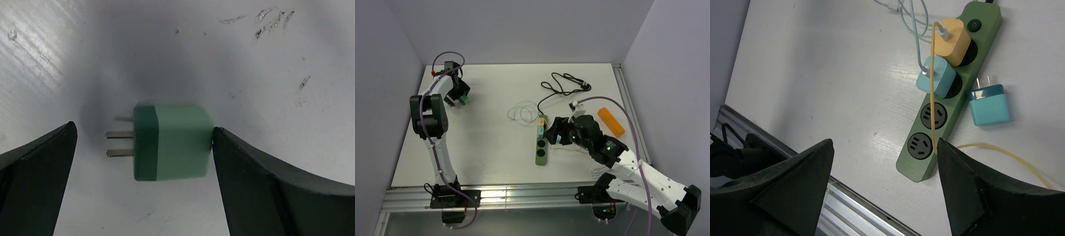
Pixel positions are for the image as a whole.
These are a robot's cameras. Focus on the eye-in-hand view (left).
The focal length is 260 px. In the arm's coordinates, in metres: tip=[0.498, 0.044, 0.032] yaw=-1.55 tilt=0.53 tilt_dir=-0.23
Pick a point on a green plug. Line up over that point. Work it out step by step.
Green plug: pixel (171, 141)
Where the gripper would land: (144, 131)
Gap right in the image ≈ 0.015 m
Gap up in the image ≈ -0.003 m
Image right, in the arm's axes = (cos(yaw), sin(yaw)) = (cos(-1.55), sin(-1.55)) = (0.021, -1.000)
Image up, in the arm's axes = (-sin(yaw), cos(yaw)) = (1.000, 0.021)
Move = gap right * image right + gap up * image up = 0.015 * (0.021, -1.000) + (-0.003) * (1.000, 0.021) = (-0.003, -0.015) m
Target = tip + move = (0.498, 0.044) + (-0.003, -0.015) = (0.495, 0.029) m
Distance to move = sqrt((-0.003)^2 + (-0.015)^2) = 0.015 m
Lined up to begin with (within 0.02 m)? 0.015 < 0.02, so yes
